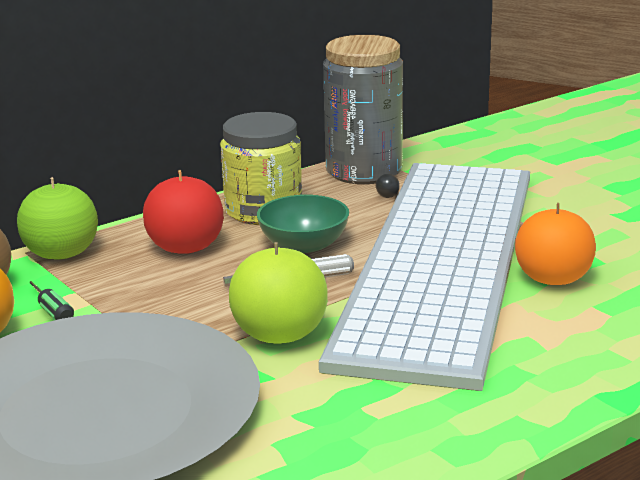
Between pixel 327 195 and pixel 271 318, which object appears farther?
pixel 327 195

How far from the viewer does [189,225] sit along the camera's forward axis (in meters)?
1.092

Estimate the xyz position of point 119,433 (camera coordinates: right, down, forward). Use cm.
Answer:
(-14.7, 14.1, 85.1)

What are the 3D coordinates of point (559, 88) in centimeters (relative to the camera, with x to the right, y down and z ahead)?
(75.0, -47.4, 364.5)

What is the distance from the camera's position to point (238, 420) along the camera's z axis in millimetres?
840

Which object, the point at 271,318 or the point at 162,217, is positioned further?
the point at 162,217

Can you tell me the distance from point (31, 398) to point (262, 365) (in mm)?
183

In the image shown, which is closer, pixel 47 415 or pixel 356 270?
pixel 47 415

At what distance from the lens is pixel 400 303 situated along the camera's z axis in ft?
3.267

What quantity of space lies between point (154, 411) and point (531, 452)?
28.0cm

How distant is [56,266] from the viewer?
111.4 centimetres

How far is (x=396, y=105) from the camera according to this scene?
125.4cm

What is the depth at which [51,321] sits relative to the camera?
0.979 metres

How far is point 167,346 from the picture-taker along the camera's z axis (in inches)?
37.47

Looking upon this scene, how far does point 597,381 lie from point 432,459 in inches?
6.62

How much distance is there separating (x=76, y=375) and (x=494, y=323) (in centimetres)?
34.4

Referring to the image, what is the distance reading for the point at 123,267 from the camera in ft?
3.637

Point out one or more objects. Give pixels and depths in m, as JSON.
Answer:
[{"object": "keyboard", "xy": [433, 281], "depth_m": 1.031}, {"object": "jar", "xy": [363, 108], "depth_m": 1.237}]
